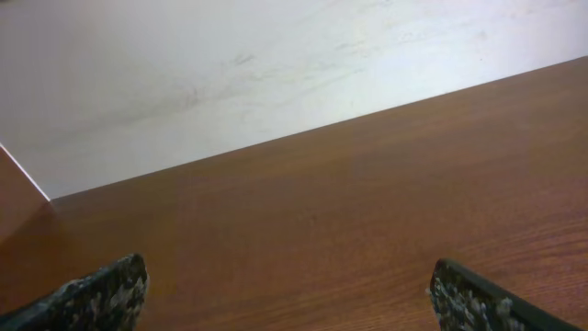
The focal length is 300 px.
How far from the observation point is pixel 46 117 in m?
0.578

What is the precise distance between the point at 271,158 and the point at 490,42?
0.479 meters

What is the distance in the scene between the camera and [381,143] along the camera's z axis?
0.504 m

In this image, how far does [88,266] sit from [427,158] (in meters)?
0.509

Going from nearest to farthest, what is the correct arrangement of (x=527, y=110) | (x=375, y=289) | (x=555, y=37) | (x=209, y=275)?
(x=375, y=289) < (x=209, y=275) < (x=527, y=110) < (x=555, y=37)

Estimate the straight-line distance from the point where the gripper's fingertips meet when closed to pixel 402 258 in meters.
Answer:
0.236

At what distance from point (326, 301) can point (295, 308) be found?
3.0 cm

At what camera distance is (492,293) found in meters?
0.070

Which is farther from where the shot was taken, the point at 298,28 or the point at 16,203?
the point at 16,203

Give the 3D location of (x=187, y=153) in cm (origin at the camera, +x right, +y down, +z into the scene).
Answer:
(-22.7, -2.8, 63.5)

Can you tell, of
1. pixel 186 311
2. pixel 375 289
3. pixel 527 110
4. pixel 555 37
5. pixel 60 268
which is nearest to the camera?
pixel 375 289

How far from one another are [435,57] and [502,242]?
1.371 feet

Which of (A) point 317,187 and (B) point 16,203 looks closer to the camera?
(A) point 317,187

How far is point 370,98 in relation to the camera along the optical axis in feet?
1.997

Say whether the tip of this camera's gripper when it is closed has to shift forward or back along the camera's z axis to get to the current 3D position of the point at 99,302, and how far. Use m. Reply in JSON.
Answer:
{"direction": "back", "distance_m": 0.024}

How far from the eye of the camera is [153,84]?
22.22 inches

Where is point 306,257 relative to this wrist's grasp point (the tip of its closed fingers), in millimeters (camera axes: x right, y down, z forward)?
(14, 67, 234)

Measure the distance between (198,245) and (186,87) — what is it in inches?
12.73

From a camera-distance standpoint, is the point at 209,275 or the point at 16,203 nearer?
the point at 209,275

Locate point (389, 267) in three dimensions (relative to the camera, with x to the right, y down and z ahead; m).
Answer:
(0.093, 0.099, 0.292)

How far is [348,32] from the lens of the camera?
547mm

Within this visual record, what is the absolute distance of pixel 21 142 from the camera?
59.7 centimetres

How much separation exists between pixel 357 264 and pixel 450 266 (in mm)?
229

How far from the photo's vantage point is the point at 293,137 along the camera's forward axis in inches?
24.25

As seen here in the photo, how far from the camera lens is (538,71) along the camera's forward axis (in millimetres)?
597

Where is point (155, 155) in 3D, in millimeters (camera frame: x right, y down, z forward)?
(-295, -22, 633)

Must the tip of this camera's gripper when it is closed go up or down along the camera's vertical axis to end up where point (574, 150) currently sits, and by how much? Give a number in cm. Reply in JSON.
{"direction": "up", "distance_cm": 5.4}
